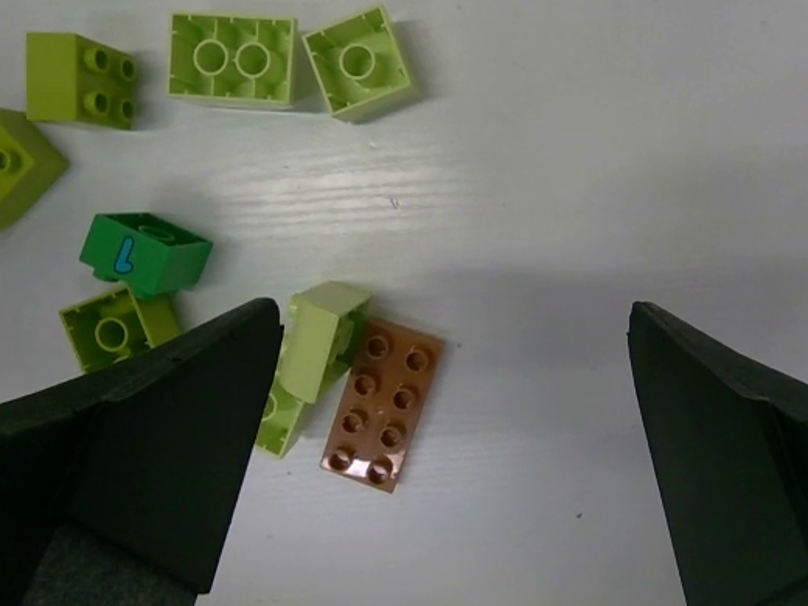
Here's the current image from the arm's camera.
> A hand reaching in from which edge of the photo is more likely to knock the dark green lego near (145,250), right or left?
left
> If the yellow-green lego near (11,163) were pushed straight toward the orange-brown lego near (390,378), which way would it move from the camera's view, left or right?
right
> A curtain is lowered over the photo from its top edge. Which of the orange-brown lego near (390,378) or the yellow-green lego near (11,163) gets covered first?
the yellow-green lego
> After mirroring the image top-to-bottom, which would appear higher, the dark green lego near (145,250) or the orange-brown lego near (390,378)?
the orange-brown lego
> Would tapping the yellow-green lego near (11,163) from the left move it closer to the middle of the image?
yes
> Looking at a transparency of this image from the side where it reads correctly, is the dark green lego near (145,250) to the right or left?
left
